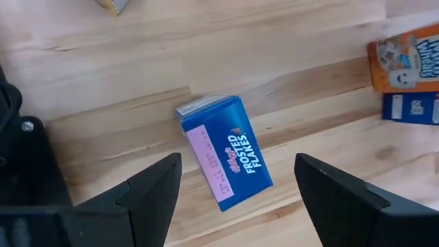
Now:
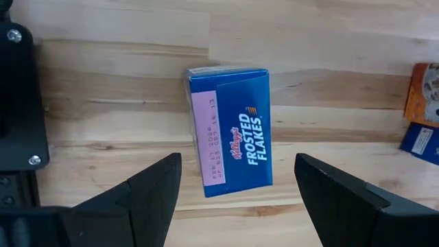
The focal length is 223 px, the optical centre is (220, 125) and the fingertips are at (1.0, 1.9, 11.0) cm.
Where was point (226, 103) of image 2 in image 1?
[215, 131]
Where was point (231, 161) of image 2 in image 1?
[233, 175]
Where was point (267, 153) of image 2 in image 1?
[260, 160]
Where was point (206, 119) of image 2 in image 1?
[203, 148]
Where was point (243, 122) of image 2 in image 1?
[233, 141]
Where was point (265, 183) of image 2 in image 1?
[267, 185]
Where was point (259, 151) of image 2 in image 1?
[253, 160]
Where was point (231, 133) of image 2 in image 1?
[226, 153]
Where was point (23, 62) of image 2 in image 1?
[39, 144]
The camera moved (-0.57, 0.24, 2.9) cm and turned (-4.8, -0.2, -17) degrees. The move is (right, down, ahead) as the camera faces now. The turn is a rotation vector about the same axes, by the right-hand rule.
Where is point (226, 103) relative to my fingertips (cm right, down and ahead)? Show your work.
Match in image 1: (215, 131)
Lens distortion: small
Corrected for the turn = (215, 131) rotated by (4.8, 0.2, 17) degrees = (217, 111)
Shift in x = 217 − 226 = -9 px, too small to triangulate
Estimated depth ≈ 12.0 cm
Right of the camera = (x − centre x) × depth ÷ focal length = (226 − 220) × 12.0 ÷ 223 = 0.3 cm
Down from the camera = (y − centre y) × depth ÷ focal length = (103 − 125) × 12.0 ÷ 223 = -1.2 cm
Offset = (right, down, depth) − fingertips = (0.3, -1.2, 12.0) − (1.0, 1.9, 11.0) = (-0.7, -3.1, 1.0) cm
Would the fingertips close on that exact spot? no
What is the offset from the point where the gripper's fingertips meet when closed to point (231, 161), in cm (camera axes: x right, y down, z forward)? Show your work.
Match in image 1: (233, 175)
Lens distortion: small
Corrected for the turn = (233, 175) rotated by (4.8, 0.2, 17) degrees = (221, 158)
Shift in x = 221 − 231 = -10 px
Pixels from centre = 221 − 220 = 1 px
Depth = (focal length × move right − pixels from centre × move ahead) ÷ shift = (223 × (-0.57) − 1 × 2.9) ÷ (-10) = (-127.11 − 2.9) ÷ (-10) = -130.01 ÷ (-10) = 13.0 cm
Right of the camera = (x − centre x) × depth ÷ focal length = (231 − 220) × 13.0 ÷ 223 = 0.6 cm
Down from the camera = (y − centre y) × depth ÷ focal length = (161 − 125) × 13.0 ÷ 223 = 2.1 cm
Offset = (right, down, depth) − fingertips = (0.6, 2.1, 13.0) − (1.0, 1.9, 11.0) = (-0.4, 0.2, 2.0) cm
Would the fingertips close on that exact spot? no
